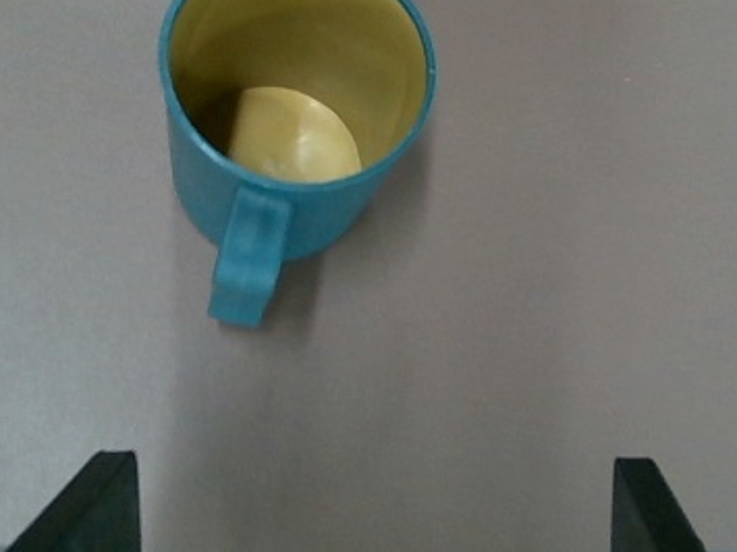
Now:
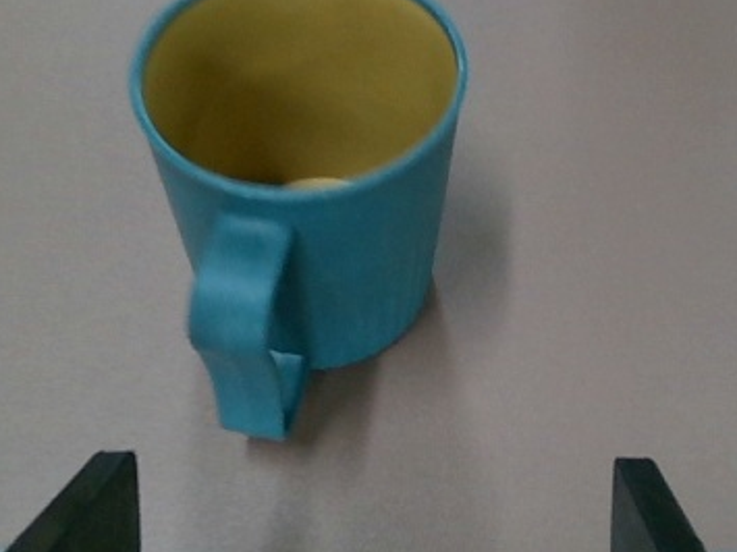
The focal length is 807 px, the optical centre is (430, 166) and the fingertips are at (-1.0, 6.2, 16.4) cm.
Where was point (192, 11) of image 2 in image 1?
out of view
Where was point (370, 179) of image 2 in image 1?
[361, 177]
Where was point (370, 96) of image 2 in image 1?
[340, 48]
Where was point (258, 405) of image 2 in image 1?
[245, 312]
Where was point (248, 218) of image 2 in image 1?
[259, 195]
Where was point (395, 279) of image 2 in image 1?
[354, 213]
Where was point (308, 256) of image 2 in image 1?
[298, 214]
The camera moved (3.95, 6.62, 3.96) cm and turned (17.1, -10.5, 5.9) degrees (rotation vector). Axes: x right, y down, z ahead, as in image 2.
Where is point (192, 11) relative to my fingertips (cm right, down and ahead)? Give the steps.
In image 1: out of view, so can't triangulate
Depth: about 21.1 cm
Right of the camera = (x - centre x) * depth / focal length = (192 - 430) * 21.1 / 807 = -6.2 cm
Down from the camera = (y - centre y) * depth / focal length = (11 - 166) * 21.1 / 807 = -4.1 cm
From the fingertips = (right, down, depth) - fingertips = (-6.2, -4.1, 21.1) - (-1.0, 6.2, 16.4) = (-5.2, -10.3, 4.7) cm
Would the fingertips close on that exact spot? no
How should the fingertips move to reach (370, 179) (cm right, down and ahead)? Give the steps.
In image 1: (361, 177)
Lens distortion: small
Without the rotation = (361, 177) rotated by (-17.1, 10.5, -5.9) degrees = (525, 426)
Shift in y = 426 - 179 = 247 px
Pixels from centre = 426 - 166 = 260 px
Depth = (focal length * move down - pixels from centre * move ahead) / shift = (807 * 6.62 - 260 * 3.96) / 247 = (5342.34 - 1029.6) / 247 = 4312.74 / 247 = 17.5 cm
Right of the camera = (x - centre x) * depth / focal length = (370 - 430) * 17.5 / 807 = -1.3 cm
Down from the camera = (y - centre y) * depth / focal length = (179 - 166) * 17.5 / 807 = 0.3 cm
From the fingertips = (right, down, depth) - fingertips = (-1.3, 0.3, 17.5) - (-1.0, 6.2, 16.4) = (-0.3, -5.9, 1.1) cm
Would the fingertips close on that exact spot? no
